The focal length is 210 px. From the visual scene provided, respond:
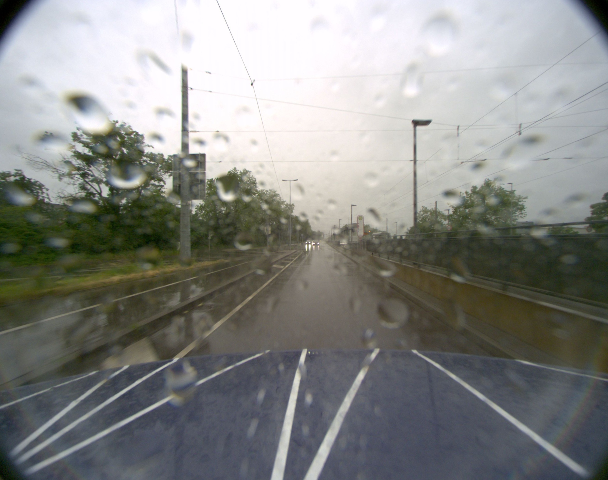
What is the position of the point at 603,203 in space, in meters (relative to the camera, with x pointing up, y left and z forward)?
(4.56, -34.96, 25.03)

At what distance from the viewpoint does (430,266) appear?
5.42 meters

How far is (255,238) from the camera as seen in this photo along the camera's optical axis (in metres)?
51.7

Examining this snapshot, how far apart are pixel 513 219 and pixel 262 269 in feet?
139

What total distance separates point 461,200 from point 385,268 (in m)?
40.6

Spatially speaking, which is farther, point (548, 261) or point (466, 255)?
point (466, 255)

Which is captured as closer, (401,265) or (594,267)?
(594,267)

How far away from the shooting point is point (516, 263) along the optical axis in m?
2.97

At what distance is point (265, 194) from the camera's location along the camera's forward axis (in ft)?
176

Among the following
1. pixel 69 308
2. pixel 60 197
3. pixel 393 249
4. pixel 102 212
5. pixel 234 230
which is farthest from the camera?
pixel 234 230

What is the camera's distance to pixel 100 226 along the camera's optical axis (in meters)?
21.5

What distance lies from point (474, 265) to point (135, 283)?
10098 millimetres

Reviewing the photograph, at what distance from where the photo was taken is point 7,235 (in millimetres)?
13940

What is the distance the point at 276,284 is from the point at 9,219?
2226cm

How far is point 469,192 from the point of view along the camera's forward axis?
133ft

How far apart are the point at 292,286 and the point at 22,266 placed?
18503 millimetres

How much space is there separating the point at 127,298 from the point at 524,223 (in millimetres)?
43915

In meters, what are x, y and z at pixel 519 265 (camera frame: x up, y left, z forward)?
(-0.32, -2.93, 2.91)

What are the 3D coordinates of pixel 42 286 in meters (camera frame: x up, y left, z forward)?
(-1.31, 7.85, 6.39)

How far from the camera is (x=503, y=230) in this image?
124 ft

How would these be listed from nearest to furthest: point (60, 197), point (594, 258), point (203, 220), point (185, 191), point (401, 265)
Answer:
point (594, 258) → point (401, 265) → point (185, 191) → point (60, 197) → point (203, 220)

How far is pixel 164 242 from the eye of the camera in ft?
82.6

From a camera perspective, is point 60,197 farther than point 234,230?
No
